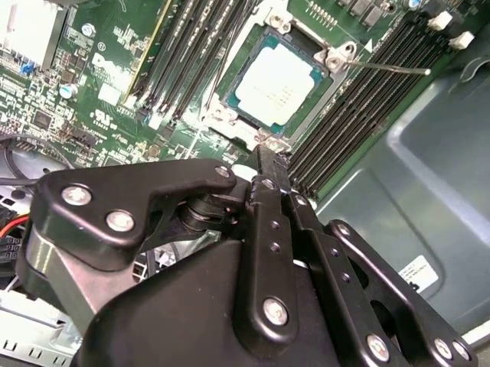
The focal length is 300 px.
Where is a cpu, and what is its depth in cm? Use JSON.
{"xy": [279, 80], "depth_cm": 20.1}
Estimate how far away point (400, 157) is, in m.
0.206
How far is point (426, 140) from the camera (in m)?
0.197
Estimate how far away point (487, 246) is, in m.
0.131
